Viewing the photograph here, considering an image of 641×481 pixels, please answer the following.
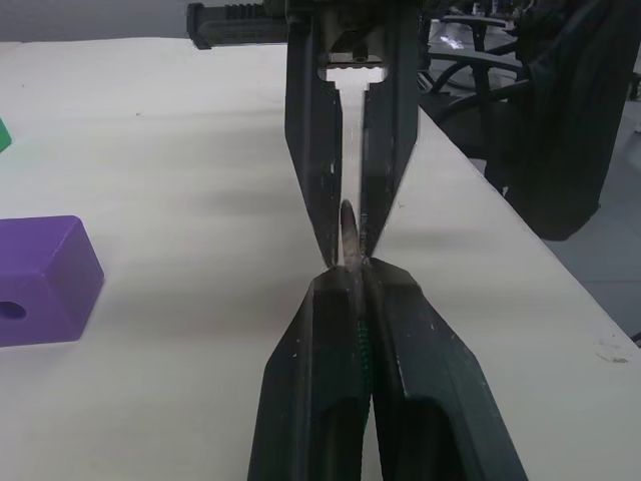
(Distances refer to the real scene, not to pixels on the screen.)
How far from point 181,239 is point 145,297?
0.111 feet

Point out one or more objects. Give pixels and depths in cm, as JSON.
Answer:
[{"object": "loose purple block", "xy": [40, 282], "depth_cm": 11.1}]

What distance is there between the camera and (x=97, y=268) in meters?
0.139

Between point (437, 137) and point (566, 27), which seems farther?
point (566, 27)

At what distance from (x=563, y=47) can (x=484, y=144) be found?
25.6cm

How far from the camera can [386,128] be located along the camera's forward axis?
10.5 centimetres

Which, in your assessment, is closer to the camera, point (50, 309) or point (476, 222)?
point (50, 309)

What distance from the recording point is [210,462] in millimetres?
95

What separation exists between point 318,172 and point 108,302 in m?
0.091

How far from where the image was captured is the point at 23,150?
241mm

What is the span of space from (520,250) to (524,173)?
90.4cm

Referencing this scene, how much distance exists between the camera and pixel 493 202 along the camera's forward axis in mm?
194

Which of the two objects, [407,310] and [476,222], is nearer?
[407,310]

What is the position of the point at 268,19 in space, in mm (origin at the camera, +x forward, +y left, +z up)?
(134, 18, 75)

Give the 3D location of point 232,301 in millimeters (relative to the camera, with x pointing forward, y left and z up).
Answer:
(138, 31, -22)

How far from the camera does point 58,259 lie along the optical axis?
0.380ft

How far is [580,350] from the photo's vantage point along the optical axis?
0.404 ft

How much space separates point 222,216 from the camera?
0.594 ft
